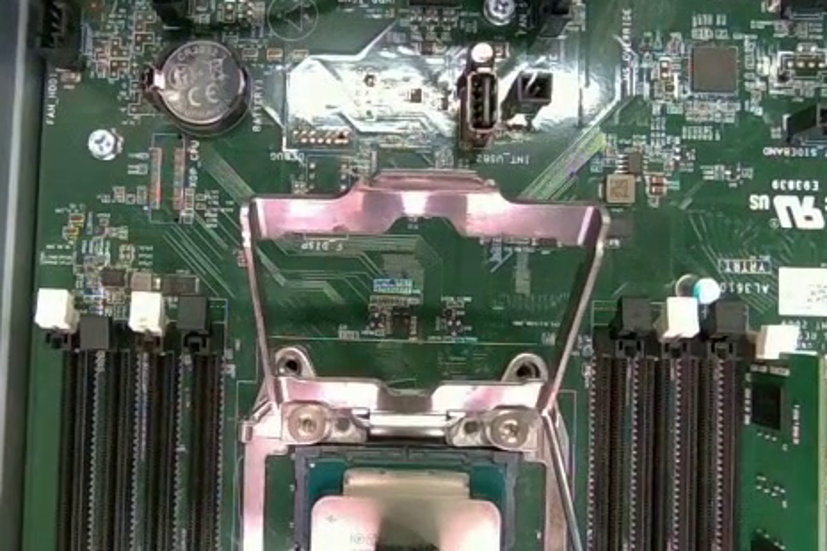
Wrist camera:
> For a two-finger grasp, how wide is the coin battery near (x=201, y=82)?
Just about 2.4cm.
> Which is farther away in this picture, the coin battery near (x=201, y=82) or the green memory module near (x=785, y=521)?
The coin battery lies farther out.
